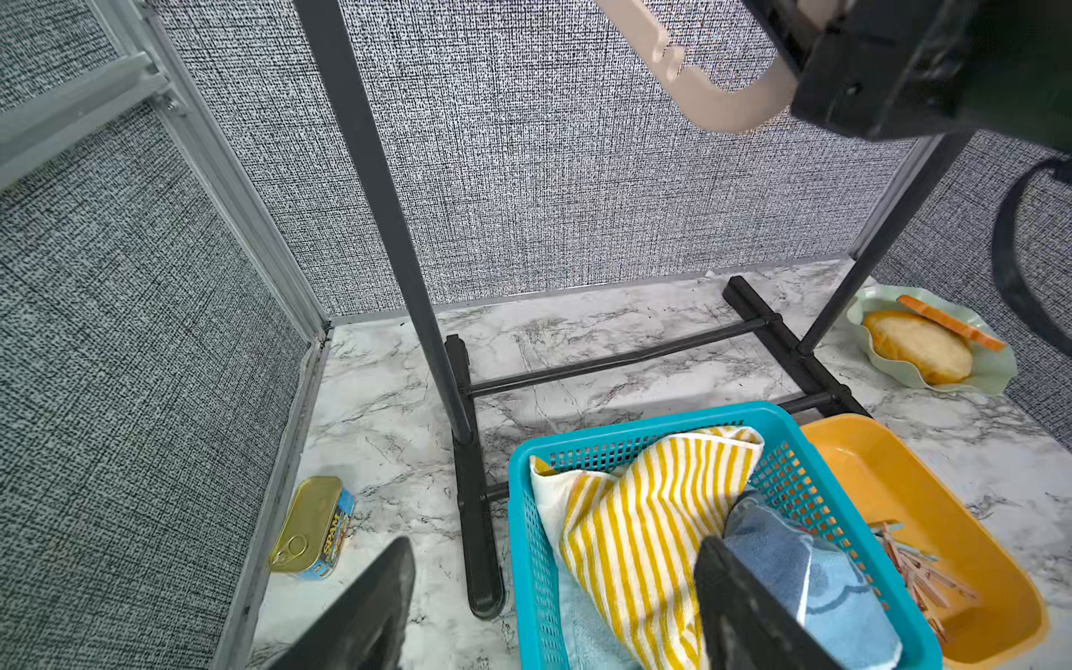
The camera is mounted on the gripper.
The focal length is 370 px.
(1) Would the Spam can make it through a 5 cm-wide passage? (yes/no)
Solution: no
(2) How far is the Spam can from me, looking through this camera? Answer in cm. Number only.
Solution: 41.2
